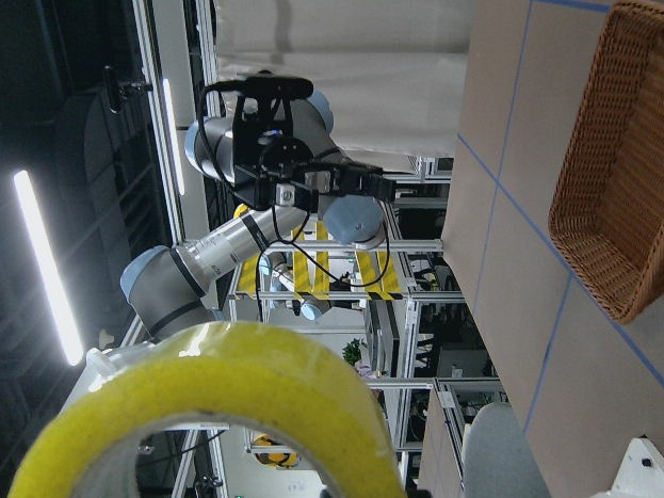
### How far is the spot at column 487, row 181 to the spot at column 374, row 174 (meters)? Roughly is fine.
0.86

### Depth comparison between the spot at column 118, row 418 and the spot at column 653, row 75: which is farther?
spot at column 653, row 75

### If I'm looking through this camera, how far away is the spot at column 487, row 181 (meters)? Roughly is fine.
1.27

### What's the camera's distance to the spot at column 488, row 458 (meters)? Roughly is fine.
1.34

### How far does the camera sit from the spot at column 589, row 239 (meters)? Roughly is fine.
0.73

